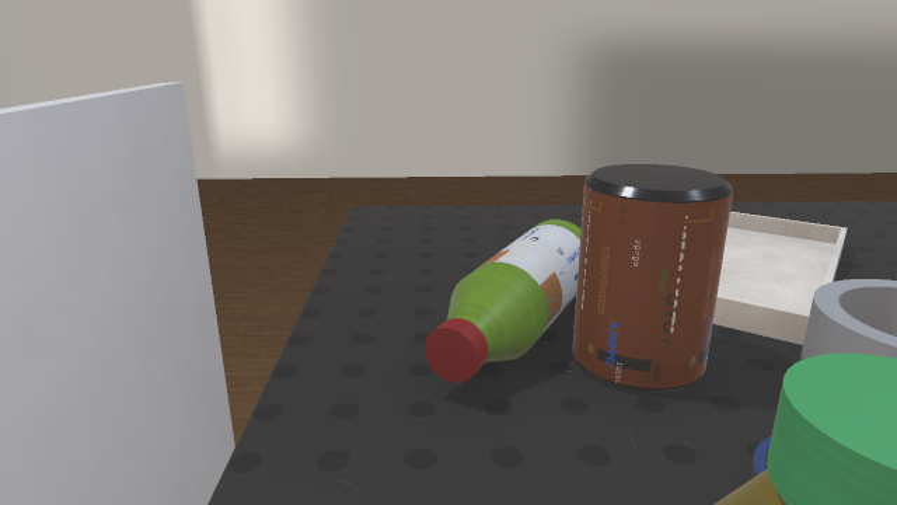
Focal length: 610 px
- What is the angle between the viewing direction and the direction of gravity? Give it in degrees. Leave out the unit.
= 71
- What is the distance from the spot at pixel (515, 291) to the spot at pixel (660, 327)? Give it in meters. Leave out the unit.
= 0.077
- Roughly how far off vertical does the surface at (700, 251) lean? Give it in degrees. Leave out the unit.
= 0
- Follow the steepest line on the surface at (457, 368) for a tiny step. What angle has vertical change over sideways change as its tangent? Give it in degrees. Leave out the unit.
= 90
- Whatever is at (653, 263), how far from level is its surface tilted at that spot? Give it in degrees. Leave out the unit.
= 90
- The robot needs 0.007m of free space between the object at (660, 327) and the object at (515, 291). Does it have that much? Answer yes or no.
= yes
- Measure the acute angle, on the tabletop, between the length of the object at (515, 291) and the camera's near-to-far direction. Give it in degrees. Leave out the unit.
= 28
